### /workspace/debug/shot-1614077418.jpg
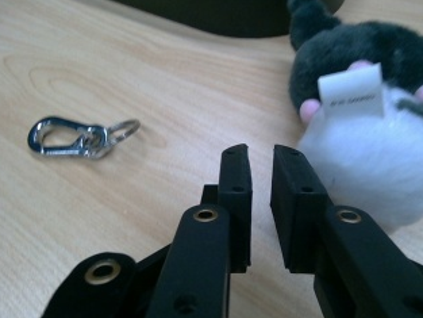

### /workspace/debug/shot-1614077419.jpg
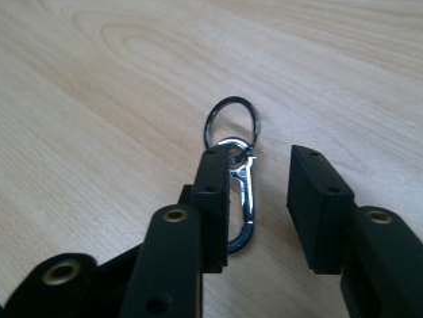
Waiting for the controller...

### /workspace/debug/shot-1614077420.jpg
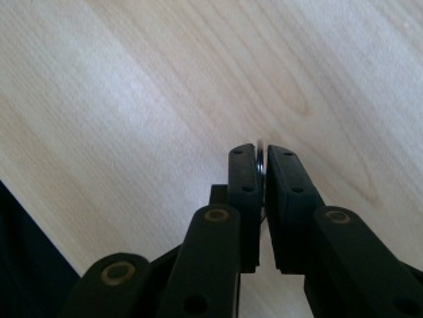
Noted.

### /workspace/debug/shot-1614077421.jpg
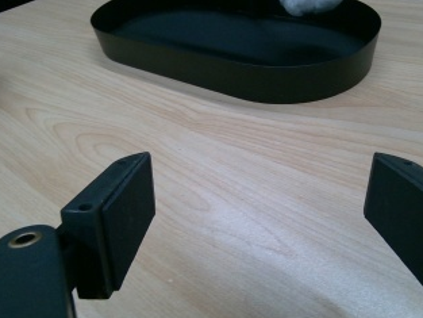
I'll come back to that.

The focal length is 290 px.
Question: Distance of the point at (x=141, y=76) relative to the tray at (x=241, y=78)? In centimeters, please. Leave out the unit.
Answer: 10.7

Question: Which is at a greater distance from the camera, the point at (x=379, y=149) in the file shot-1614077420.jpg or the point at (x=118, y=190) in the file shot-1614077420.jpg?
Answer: point at (x=118, y=190) in the file shot-1614077420.jpg

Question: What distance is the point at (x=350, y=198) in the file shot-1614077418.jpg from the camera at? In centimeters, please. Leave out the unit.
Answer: 9.0

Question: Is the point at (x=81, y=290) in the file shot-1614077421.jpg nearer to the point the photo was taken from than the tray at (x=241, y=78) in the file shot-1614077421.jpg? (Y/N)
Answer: Y

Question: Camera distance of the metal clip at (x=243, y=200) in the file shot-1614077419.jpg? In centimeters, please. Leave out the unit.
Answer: 11.9

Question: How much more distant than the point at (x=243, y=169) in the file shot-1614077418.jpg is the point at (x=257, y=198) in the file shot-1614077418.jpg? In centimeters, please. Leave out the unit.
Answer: 5.2

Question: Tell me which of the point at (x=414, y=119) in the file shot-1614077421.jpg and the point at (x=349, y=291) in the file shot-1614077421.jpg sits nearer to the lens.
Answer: point at (x=349, y=291) in the file shot-1614077421.jpg

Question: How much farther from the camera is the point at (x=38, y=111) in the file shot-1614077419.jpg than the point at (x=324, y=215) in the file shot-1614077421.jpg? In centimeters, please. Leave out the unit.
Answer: 3.1

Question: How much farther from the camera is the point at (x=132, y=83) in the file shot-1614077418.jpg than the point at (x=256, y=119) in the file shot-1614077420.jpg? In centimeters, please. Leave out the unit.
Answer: 6.7

